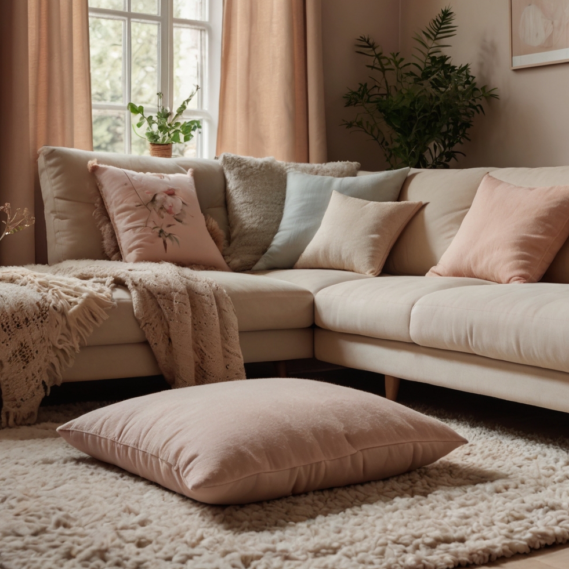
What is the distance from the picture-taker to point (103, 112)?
404cm

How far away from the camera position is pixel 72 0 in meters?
3.60

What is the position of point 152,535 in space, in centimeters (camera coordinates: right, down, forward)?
(-24, 46, 144)

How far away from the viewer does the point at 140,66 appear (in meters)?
4.11

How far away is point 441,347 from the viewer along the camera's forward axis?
2.36m

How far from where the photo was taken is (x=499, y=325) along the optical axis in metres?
2.15

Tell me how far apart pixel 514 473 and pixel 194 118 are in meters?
3.00

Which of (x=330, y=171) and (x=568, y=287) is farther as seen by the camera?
(x=330, y=171)

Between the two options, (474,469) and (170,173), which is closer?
(474,469)

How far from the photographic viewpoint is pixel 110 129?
13.3 feet

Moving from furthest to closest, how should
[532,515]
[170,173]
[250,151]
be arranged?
[250,151]
[170,173]
[532,515]

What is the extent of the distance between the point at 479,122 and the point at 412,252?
134 centimetres

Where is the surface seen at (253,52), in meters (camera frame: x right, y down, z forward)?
(-0.17, -1.23, 4.16)

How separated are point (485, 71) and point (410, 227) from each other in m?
1.36

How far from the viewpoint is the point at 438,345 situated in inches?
93.0

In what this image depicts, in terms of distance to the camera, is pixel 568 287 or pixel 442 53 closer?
pixel 568 287

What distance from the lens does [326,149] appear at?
4292 millimetres

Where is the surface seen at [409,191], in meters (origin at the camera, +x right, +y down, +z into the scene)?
(0.52, -0.39, 3.30)

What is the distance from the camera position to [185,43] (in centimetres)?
426

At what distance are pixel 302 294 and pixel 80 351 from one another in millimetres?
811

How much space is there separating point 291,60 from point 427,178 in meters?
1.30

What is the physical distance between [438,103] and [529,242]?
1.54 m

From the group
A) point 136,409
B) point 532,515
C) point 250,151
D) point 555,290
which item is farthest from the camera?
point 250,151
